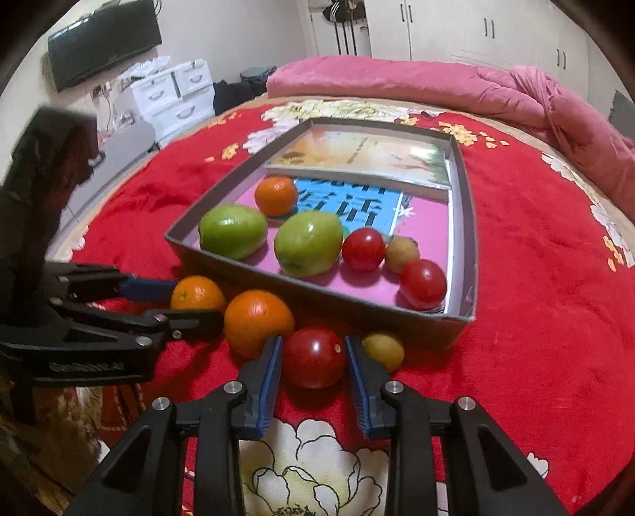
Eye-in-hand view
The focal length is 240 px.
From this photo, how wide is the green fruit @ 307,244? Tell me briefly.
That'd be about 4.2 cm.

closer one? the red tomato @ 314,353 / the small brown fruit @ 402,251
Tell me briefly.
That would be the red tomato.

